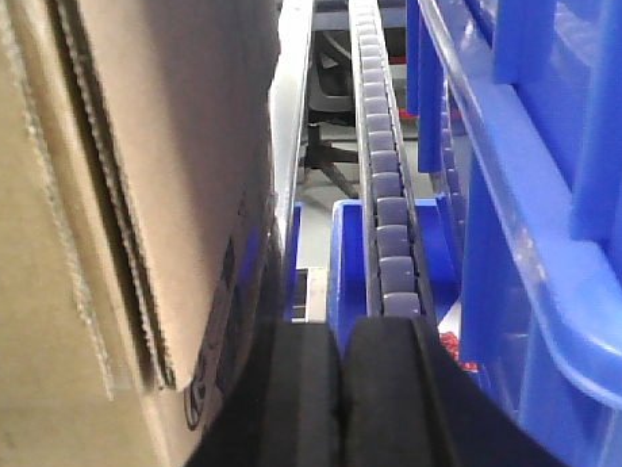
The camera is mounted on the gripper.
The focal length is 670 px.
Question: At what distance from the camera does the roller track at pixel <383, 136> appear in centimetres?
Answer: Around 62.4 cm.

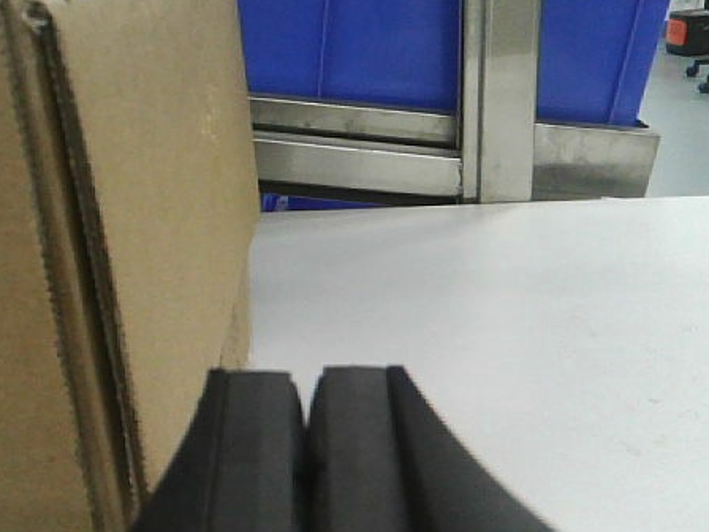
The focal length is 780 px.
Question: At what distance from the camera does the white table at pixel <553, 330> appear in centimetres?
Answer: Around 53.3 cm.

